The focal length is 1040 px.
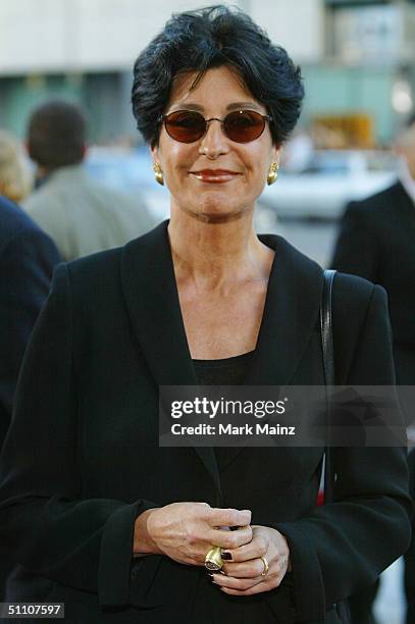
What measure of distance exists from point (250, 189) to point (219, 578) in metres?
0.88

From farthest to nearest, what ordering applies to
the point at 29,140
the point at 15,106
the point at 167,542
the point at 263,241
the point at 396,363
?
the point at 15,106 → the point at 29,140 → the point at 396,363 → the point at 263,241 → the point at 167,542

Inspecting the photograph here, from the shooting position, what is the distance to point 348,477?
90.3 inches

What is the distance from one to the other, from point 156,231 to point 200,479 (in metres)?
0.63

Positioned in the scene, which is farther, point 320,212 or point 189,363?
point 320,212

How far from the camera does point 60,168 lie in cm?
499

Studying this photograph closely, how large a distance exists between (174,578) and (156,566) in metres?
0.06

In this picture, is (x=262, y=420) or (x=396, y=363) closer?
(x=262, y=420)

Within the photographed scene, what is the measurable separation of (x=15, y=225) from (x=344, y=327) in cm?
106

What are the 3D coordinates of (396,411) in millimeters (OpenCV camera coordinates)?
(423, 223, 2324)

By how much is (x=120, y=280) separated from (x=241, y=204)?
0.32 m

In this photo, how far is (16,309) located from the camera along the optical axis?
2.80 m

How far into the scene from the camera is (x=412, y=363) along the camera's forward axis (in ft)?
12.4

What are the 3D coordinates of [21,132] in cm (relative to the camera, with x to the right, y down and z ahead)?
(-749, -727, 4181)

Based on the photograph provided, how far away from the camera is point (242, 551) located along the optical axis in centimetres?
195

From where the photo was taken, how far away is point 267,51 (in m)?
2.38

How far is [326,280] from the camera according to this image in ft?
7.80

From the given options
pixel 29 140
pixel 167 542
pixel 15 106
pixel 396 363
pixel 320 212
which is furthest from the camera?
pixel 15 106

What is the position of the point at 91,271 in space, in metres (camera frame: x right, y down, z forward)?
(-0.26, -0.09, 2.34)

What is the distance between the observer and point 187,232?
2.41 m

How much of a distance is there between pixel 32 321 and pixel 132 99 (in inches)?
27.3

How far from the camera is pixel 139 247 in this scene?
2426 millimetres

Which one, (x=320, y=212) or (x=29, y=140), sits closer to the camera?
(x=29, y=140)
